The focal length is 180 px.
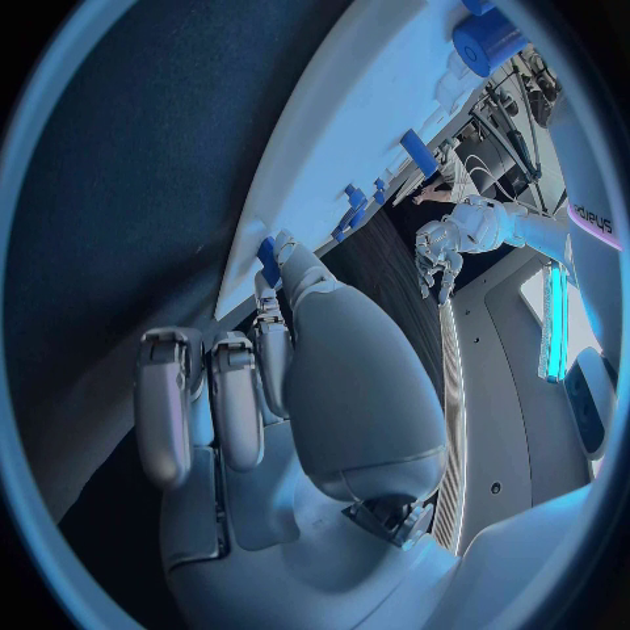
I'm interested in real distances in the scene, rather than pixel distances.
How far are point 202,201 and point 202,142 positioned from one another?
2.4 centimetres

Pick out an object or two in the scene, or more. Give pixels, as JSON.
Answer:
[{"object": "dark label", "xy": [592, 219]}]

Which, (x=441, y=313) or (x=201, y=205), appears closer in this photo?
(x=201, y=205)

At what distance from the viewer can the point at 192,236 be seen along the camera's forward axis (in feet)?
0.238

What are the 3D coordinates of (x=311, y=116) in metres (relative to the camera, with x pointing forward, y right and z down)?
(0.052, 0.001, -0.062)

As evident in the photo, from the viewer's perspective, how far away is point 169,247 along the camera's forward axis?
0.064 m

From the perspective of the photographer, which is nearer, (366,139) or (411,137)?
(366,139)

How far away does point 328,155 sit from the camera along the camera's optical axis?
0.236ft

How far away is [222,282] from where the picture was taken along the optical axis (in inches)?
5.17

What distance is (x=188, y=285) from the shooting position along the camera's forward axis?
9.6 centimetres

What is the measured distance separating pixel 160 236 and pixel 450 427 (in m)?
2.001

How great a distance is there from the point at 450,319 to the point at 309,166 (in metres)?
3.062

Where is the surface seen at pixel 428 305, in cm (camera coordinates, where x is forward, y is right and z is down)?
(214.1, 165.8, -10.4)

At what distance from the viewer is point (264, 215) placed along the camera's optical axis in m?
0.087

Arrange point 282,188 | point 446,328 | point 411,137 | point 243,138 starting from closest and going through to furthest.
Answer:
point 243,138 → point 282,188 → point 411,137 → point 446,328

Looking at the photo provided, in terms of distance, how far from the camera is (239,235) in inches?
3.88

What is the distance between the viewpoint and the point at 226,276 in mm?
124
